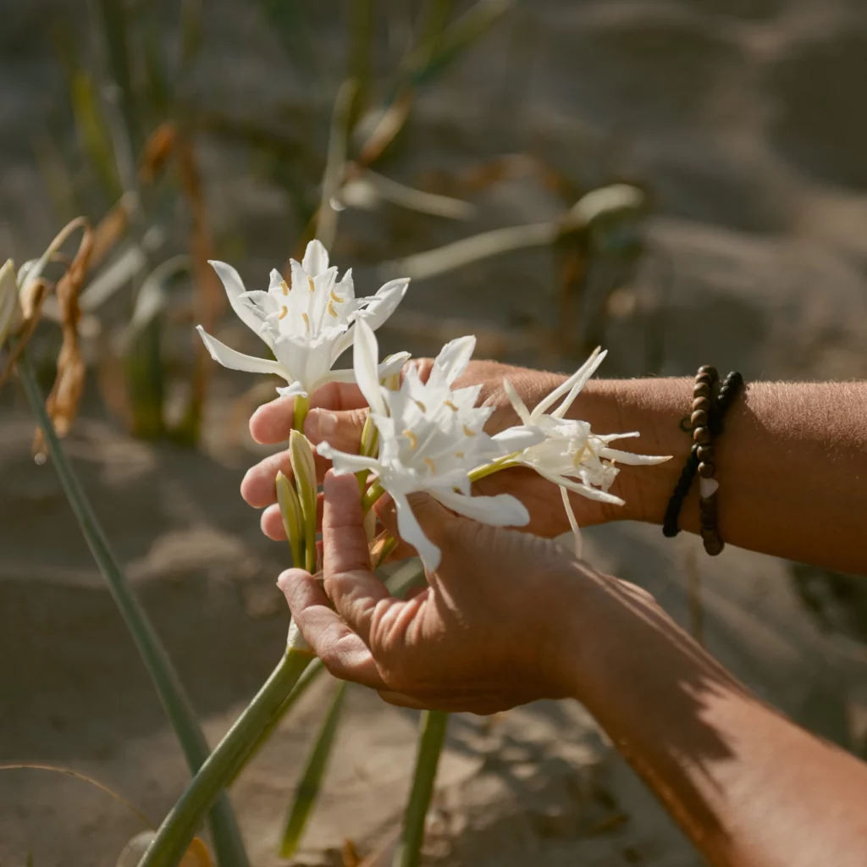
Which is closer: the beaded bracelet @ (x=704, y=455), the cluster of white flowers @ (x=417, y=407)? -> the cluster of white flowers
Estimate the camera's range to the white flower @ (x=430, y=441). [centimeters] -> approximately 53.7 cm
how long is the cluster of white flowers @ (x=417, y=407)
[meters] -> approximately 0.166 m
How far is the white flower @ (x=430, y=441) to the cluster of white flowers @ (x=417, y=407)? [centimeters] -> approximately 1.2 cm
